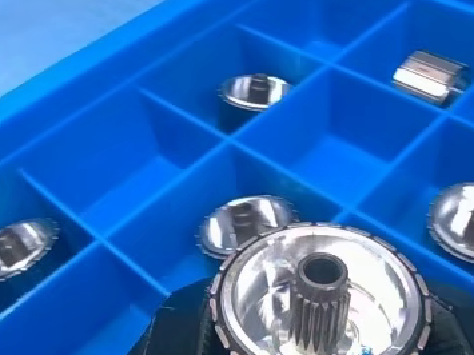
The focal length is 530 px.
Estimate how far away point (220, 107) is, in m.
0.21
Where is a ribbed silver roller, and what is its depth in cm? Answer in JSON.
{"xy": [321, 312], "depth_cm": 7.7}
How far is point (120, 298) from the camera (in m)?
0.17
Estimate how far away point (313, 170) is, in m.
0.21
